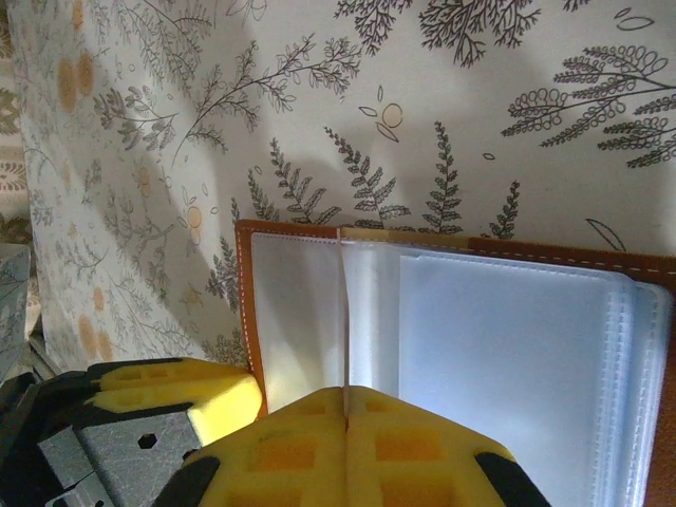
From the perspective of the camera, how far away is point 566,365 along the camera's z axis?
0.095 meters

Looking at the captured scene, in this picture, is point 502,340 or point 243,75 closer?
point 502,340

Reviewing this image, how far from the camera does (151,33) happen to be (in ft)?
0.705

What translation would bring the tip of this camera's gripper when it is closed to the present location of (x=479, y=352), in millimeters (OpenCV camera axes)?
(35, -9, 16)

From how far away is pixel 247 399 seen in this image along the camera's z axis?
6.89 inches

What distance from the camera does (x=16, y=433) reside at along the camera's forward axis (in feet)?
0.436

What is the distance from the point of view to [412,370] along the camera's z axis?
0.408 ft

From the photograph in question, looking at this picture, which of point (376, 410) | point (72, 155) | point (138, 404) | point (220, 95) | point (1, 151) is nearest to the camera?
point (376, 410)

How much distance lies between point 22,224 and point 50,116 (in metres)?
0.208

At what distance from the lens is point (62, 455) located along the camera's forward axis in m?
0.137

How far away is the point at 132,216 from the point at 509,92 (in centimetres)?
23.5

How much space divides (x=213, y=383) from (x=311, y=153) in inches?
4.04

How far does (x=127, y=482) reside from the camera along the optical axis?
0.143 meters

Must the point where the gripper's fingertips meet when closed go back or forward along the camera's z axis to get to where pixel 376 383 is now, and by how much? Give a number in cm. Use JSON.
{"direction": "forward", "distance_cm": 4.2}

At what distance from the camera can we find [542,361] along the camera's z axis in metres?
0.099

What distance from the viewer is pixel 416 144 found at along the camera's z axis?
0.123 meters

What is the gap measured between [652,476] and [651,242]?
0.169 ft

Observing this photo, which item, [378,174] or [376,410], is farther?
[378,174]

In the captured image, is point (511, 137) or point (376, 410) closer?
point (376, 410)

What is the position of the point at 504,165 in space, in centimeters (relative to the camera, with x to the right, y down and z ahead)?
(4.2, -2.3, 10.7)

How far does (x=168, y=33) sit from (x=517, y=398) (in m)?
0.221

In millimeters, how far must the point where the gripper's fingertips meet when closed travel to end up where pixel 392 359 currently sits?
39

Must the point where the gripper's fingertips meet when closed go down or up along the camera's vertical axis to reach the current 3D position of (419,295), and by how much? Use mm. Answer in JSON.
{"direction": "up", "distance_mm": 23}

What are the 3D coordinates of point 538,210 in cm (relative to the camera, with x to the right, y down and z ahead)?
(4.9, -1.1, 10.3)

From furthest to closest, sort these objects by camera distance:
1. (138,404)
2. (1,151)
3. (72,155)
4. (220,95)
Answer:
1. (1,151)
2. (72,155)
3. (220,95)
4. (138,404)

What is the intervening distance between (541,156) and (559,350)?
1.84 inches

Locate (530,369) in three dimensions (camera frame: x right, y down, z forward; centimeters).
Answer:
(4.7, 2.8, 10.1)
